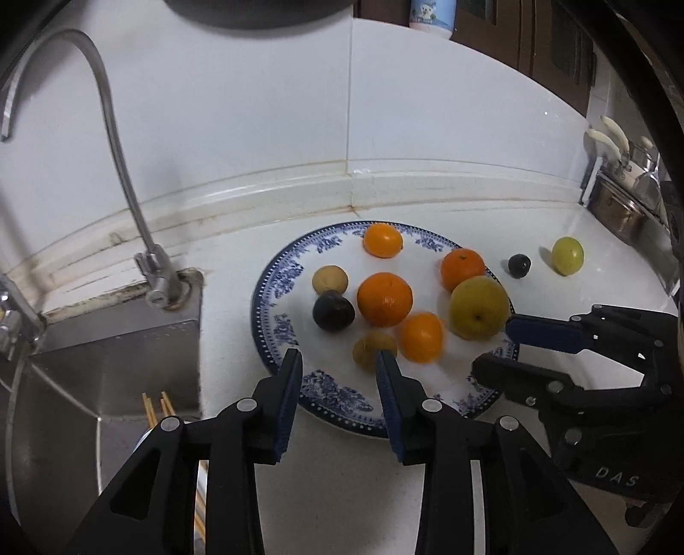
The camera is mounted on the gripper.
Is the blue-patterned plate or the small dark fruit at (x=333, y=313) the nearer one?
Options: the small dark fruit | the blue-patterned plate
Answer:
the blue-patterned plate
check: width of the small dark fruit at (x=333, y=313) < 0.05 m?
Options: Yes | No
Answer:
Yes
